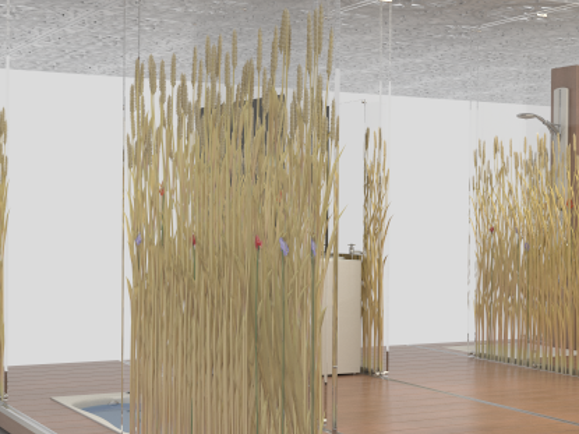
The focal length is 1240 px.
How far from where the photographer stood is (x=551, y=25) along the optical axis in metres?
8.71

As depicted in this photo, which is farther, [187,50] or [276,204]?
[187,50]

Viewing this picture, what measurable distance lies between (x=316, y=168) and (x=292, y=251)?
276 millimetres

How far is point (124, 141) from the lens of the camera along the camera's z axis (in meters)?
5.18

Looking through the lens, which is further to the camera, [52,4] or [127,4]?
[52,4]

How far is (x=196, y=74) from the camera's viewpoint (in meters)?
4.44

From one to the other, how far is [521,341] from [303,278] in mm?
5713

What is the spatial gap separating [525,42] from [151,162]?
4835 millimetres

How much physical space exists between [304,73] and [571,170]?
5236 millimetres

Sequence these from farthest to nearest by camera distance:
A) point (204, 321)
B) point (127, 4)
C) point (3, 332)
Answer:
point (3, 332), point (127, 4), point (204, 321)

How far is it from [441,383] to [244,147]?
14.8 ft

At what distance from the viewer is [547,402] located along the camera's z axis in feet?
23.8

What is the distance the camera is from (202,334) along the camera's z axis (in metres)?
4.36

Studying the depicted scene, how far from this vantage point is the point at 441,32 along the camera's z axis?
36.9ft

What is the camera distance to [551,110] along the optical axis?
8707 mm

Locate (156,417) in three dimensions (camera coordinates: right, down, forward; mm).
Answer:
(-496, 763, 4797)

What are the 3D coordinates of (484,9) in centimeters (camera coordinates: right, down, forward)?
(157, -168, 990)

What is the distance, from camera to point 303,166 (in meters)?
3.62

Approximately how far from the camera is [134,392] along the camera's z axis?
5048mm

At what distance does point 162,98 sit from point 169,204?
16.1 inches

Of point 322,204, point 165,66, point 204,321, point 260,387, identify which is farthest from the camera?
point 165,66

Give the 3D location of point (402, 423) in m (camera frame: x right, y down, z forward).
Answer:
(0.60, 1.10, 6.58)
